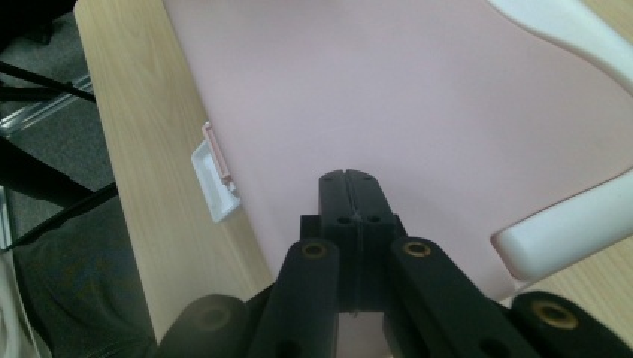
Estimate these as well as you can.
Taking depth into account, point (200, 111) and point (284, 269) are 29.5 cm apart.
Taking depth into account, point (288, 124) and point (103, 296) are 34.8 cm apart.
Taking depth into account, point (117, 267) and point (235, 130) are 31.3 cm apart.
Of the two, point (99, 26) and point (284, 269), the one nearest the camera is point (284, 269).
Comparing point (235, 130) and point (103, 296), the smaller distance from the camera belongs to point (235, 130).
Along the camera's viewing axis, point (288, 124) is 13.8 cm out.
Seen from the camera, point (200, 111) lies at a depth of 32.4 cm.
Point (117, 267) lies at roughly 35.9 cm from the camera.
